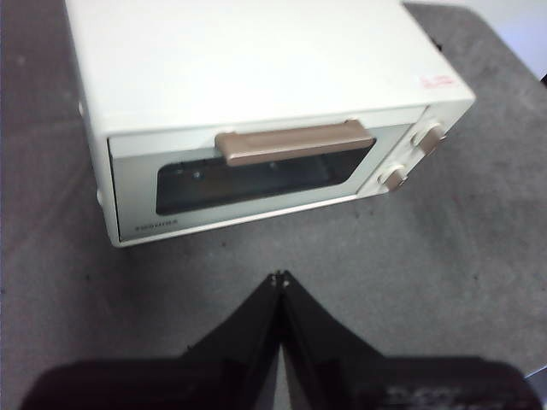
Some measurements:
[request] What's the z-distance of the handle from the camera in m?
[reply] Approximately 0.303m.
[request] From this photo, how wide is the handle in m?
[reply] roughly 0.024m
